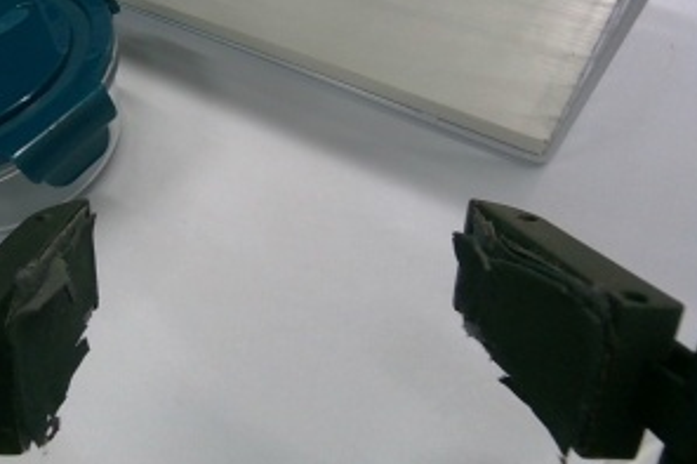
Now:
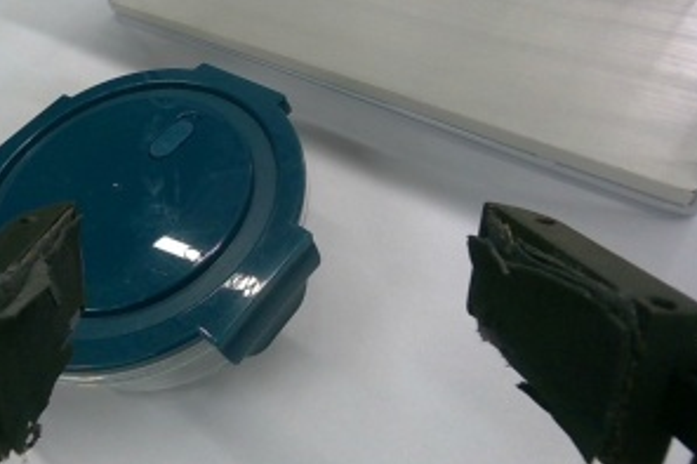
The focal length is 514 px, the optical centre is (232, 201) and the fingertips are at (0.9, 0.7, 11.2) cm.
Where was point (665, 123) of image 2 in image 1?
[527, 83]
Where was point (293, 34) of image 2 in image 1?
out of view
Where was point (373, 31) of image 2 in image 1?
out of view
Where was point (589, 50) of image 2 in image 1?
[471, 19]
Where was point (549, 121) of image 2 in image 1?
[434, 80]
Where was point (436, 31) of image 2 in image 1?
out of view
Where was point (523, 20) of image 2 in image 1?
out of view
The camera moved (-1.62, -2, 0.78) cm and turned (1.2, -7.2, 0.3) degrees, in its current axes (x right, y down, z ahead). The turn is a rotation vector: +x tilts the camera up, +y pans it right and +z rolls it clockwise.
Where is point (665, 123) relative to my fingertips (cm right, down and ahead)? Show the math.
Same point in image 1: (527, 83)
Lens distortion: small
Corrected for the turn = (527, 83) rotated by (-1.2, 7.2, -0.3) degrees = (618, 83)
Disparity in x = 618 − 665 = -47 px
Pixels from centre = 618 − 232 = 386 px
Depth = (focal length × move right − pixels from centre × move ahead) / disparity = (514 × (-1.62) − 386 × 0.78) / (-47) = (-832.68 − 301.08) / (-47) = -1133.76 / (-47) = 24.1 cm
Right of the camera ≈ 20.6 cm
Down from the camera ≈ -3.7 cm
From the fingertips = (right, down, depth) − fingertips = (20.6, -3.7, 24.1) − (0.9, 0.7, 11.2) = (19.7, -4.4, 12.9) cm
Between the fingers? no
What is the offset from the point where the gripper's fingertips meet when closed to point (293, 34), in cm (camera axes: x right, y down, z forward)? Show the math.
Same point in image 1: out of view, so can't triangulate
Depth by eye ≈ 33.1 cm
Right of the camera = (x − centre x) × depth / focal length = (293 − 232) × 33.1 / 514 = 3.9 cm
Down from the camera = (y − centre y) × depth / focal length = (34 − 201) × 33.1 / 514 = -10.8 cm
From the fingertips = (right, down, depth) − fingertips = (3.9, -10.8, 33.1) − (0.9, 0.7, 11.2) = (3.0, -11.5, 21.9) cm
Between the fingers? no
